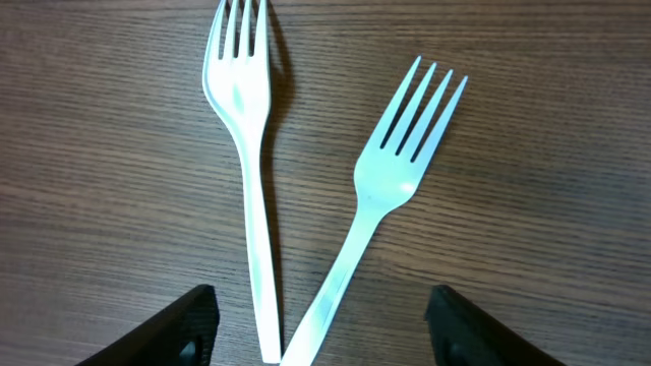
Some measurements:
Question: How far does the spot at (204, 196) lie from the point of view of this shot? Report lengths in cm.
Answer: Roughly 15.5 cm

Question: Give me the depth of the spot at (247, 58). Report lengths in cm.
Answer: Roughly 12.8 cm

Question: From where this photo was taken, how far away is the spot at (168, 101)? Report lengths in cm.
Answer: Roughly 15.2 cm

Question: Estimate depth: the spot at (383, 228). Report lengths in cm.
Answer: Roughly 14.6 cm

